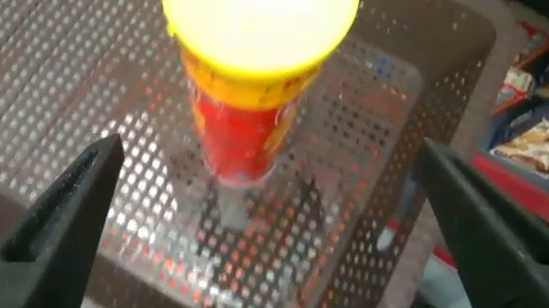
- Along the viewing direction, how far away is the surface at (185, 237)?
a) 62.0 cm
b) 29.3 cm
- b
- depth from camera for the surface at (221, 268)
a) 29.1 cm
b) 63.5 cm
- a
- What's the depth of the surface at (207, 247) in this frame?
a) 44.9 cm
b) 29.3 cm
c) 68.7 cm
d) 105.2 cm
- b
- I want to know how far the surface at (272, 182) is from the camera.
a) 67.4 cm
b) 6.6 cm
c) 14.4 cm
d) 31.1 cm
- d
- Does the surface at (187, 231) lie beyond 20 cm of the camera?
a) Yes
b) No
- a
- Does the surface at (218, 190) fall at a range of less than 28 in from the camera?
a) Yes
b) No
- a
